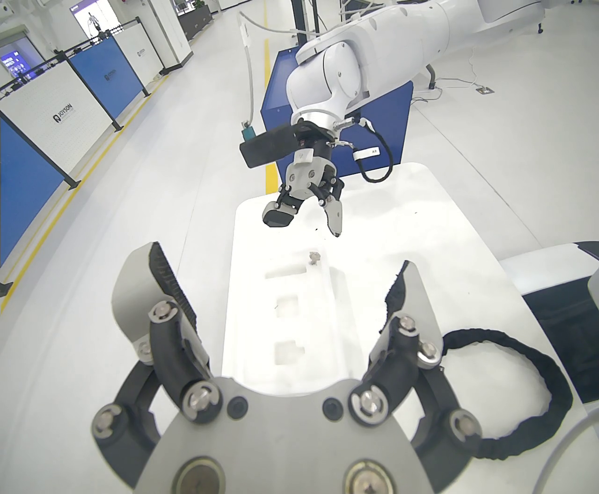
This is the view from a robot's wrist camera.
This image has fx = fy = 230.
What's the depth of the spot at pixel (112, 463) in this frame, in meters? 0.051
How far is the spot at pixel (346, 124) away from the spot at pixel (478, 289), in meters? 0.403
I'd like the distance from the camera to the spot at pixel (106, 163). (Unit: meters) 2.795
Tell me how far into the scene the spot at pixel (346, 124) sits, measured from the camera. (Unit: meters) 0.318
